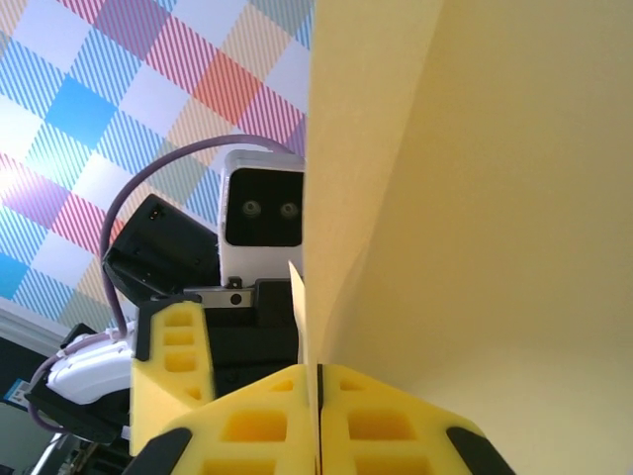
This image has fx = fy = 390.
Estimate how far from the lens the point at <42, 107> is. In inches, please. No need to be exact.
~23 in
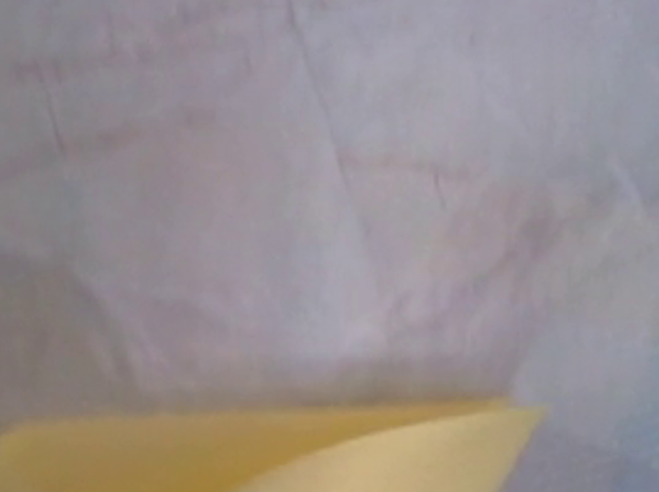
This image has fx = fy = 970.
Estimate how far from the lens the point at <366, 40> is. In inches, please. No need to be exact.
~4 in
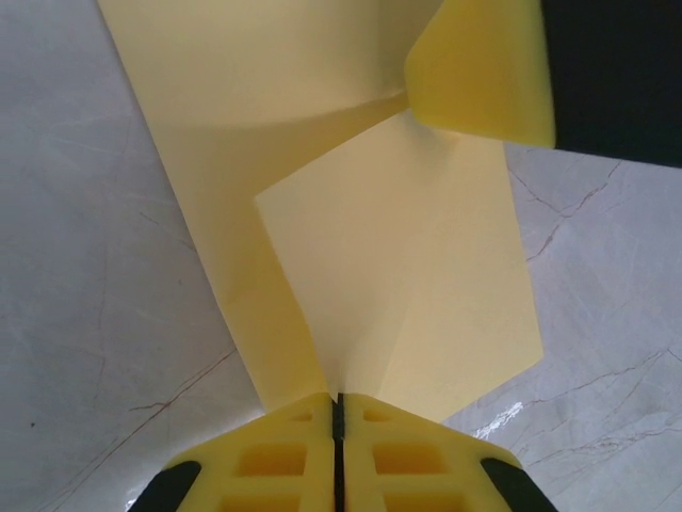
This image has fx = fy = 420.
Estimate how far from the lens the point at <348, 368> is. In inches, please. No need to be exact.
~4 in
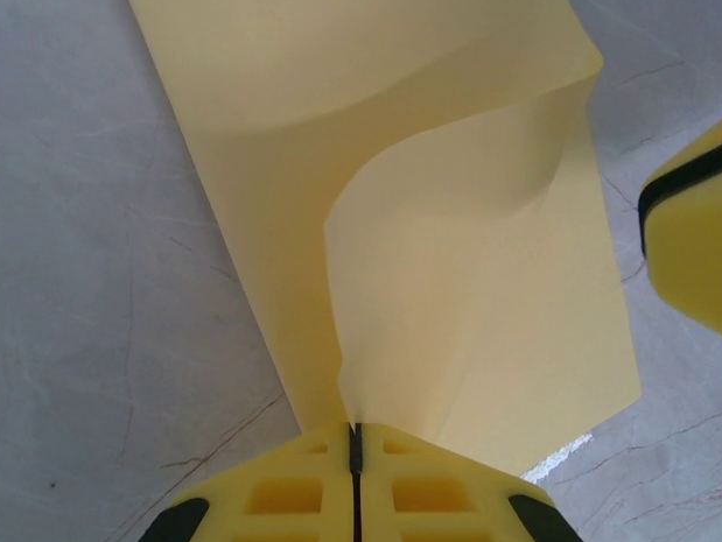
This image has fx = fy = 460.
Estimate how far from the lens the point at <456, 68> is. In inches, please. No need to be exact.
~4 in
